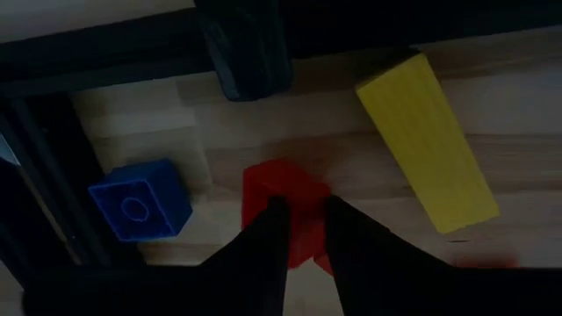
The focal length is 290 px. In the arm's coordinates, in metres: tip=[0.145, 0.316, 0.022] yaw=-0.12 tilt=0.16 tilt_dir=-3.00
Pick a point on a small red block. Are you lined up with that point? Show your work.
Small red block: pixel (303, 186)
Where the gripper would land: (309, 204)
Gap right in the image ≈ -0.003 m
Gap up in the image ≈ 0.004 m
Image right, in the arm's axes = (cos(yaw), sin(yaw)) = (cos(-0.12), sin(-0.12)) = (0.993, -0.120)
Image up, in the arm's axes = (-sin(yaw), cos(yaw)) = (0.120, 0.993)
Move = gap right × image right + gap up × image up = -0.003 × (0.993, -0.120) + 0.004 × (0.120, 0.993) = (-0.002, 0.004) m
Target = tip + move = (0.145, 0.316) + (-0.002, 0.004) = (0.143, 0.320) m
Length of the move = √((-0.002)² + 0.004²) = 0.004 m
Lined up (within 0.02 m)? 0.004 < 0.02, so yes
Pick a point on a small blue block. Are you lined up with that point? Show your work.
Small blue block: pixel (139, 209)
Where the gripper would land: (309, 204)
Gap right in the image ≈ -0.077 m
Gap up in the image ≈ -0.010 m
Image right, in the arm's axes = (cos(yaw), sin(yaw)) = (cos(-0.12), sin(-0.12)) = (0.993, -0.120)
Image up, in the arm's axes = (-sin(yaw), cos(yaw)) = (0.120, 0.993)
Move = gap right × image right + gap up × image up = -0.077 × (0.993, -0.120) + (-0.010) × (0.120, 0.993) = (-0.078, -0.001) m
Target = tip + move = (0.145, 0.316) + (-0.078, -0.001) = (0.067, 0.315) m
Length of the move = √((-0.078)² + (-0.001)²) = 0.078 m
Lined up (within 0.02 m)? 0.078 ≥ 0.02, so no
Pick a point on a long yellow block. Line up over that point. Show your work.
Long yellow block: pixel (427, 140)
Where the gripper would land: (309, 204)
Gap right in the image ≈ 0.041 m
Gap up in the image ≈ 0.028 m
Image right, in the arm's axes = (cos(yaw), sin(yaw)) = (cos(-0.12), sin(-0.12)) = (0.993, -0.120)
Image up, in the arm's axes = (-sin(yaw), cos(yaw)) = (0.120, 0.993)
Move = gap right × image right + gap up × image up = 0.041 × (0.993, -0.120) + 0.028 × (0.120, 0.993) = (0.044, 0.023) m
Target = tip + move = (0.145, 0.316) + (0.044, 0.023) = (0.189, 0.339) m
Length of the move = √(0.044² + 0.023²) = 0.050 m
Lined up to begin with (within 0.02 m)? 0.050 ≥ 0.02, so no
